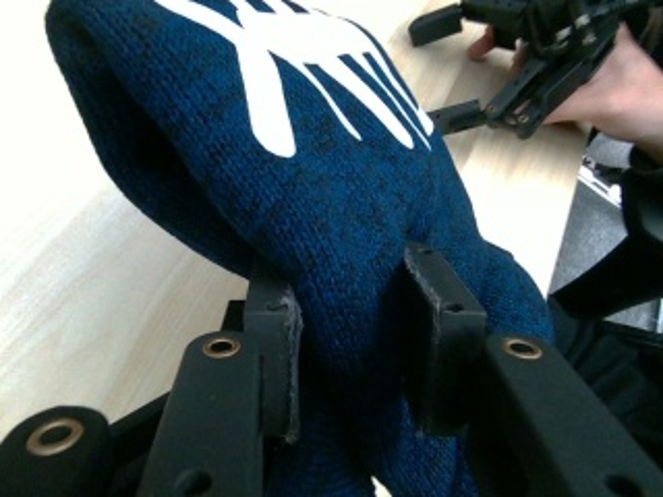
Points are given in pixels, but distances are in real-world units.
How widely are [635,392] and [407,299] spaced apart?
421 mm

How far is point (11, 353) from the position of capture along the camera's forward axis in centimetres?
20.6

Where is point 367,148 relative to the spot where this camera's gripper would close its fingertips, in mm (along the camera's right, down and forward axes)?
(7, -33, 3)

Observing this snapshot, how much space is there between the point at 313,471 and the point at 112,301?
0.181m

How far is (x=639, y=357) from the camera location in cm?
45.7

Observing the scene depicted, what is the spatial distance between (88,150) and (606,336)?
1.533ft

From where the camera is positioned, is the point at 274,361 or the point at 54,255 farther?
the point at 54,255

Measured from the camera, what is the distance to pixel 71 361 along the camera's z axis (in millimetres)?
214

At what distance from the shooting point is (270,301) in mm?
79

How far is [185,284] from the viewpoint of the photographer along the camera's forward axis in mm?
247

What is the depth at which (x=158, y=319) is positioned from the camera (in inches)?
9.27

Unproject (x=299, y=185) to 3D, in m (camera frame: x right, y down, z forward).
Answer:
(-0.006, -0.012, 0.086)

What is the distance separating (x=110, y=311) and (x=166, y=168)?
0.520 ft

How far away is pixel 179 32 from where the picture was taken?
0.083 meters

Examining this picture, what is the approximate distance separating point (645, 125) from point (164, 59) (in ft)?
1.255

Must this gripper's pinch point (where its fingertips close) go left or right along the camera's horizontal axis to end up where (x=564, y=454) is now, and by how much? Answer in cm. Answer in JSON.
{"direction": "right", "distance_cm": 2.3}

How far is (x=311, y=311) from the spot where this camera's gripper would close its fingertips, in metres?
0.028

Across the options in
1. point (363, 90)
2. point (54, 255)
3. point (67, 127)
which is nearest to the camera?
point (363, 90)

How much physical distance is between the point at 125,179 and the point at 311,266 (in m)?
0.047

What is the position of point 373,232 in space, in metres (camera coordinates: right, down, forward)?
(0.009, -0.003, 0.095)

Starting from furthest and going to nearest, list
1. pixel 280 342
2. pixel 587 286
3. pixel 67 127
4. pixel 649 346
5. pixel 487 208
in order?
pixel 587 286 → pixel 649 346 → pixel 487 208 → pixel 67 127 → pixel 280 342

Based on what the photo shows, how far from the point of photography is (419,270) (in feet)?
0.293

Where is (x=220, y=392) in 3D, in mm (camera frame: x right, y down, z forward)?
(-15, 19, 60)

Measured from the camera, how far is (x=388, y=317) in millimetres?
92

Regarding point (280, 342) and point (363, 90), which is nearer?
point (280, 342)

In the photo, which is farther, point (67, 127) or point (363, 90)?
point (67, 127)

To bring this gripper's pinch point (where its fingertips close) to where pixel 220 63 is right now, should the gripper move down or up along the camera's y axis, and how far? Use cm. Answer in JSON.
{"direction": "up", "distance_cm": 4.4}
